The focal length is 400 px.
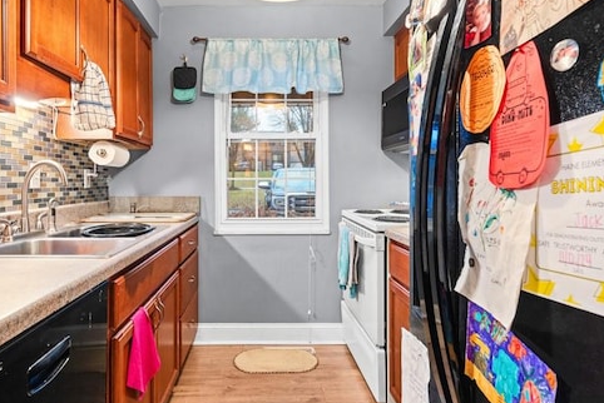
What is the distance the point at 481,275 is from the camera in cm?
69

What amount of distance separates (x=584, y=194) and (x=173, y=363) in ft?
7.01

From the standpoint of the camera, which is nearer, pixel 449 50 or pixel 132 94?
pixel 449 50

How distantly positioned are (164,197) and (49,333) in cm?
216

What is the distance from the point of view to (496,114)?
647 mm

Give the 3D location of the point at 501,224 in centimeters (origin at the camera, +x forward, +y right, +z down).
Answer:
(63, 29, 3)

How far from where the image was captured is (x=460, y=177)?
2.46 feet

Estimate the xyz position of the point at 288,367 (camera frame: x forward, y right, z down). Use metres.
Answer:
(2.60, -0.09, 1.05)

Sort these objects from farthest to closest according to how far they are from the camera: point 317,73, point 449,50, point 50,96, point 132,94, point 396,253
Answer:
point 317,73
point 132,94
point 396,253
point 50,96
point 449,50

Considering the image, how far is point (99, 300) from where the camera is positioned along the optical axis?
1160mm

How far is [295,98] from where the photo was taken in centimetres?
309

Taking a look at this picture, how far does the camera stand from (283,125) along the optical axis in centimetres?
310

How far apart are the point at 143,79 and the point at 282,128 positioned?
1.07 metres

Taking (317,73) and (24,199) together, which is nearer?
(24,199)

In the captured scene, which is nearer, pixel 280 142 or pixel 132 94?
pixel 132 94

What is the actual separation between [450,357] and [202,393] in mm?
1860

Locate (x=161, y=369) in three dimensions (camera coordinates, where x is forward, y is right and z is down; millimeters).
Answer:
(1874, -667, 792)

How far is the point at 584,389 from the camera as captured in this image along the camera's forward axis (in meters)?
0.52

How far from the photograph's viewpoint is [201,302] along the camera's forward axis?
3008 mm

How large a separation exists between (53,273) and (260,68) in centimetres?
221

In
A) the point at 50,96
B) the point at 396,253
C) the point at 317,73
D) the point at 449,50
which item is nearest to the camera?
the point at 449,50

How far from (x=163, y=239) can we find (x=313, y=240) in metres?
1.45

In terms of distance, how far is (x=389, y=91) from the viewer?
286cm
